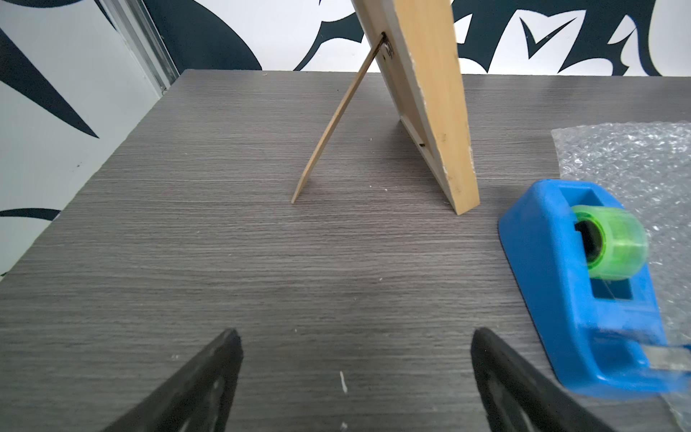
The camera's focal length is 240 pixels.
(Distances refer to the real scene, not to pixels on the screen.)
Pixel 189,193 lies at a distance from pixel 114,139 of about 217 millimeters.
Pixel 555,266 lies at a distance from pixel 176,273 of about 248 millimeters.
Pixel 608,76 lies at a distance from pixel 491,160 of about 394 millimeters.
The scene depth at pixel 608,76 is 427 millimeters.
From where the picture was taken, pixel 555,266 is about 140 millimeters away.
